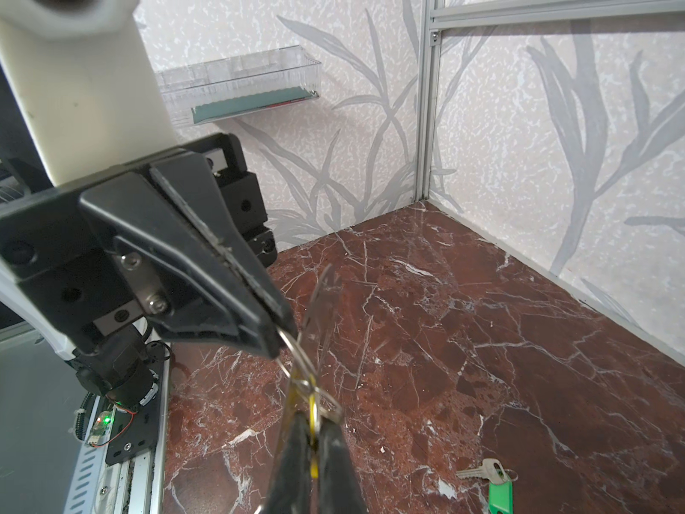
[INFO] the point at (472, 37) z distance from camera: 24 inches
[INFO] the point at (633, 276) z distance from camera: 20 inches
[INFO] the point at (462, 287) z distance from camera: 23 inches
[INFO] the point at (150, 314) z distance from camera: 4 inches
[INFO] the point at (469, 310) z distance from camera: 21 inches
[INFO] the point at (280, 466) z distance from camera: 3 inches
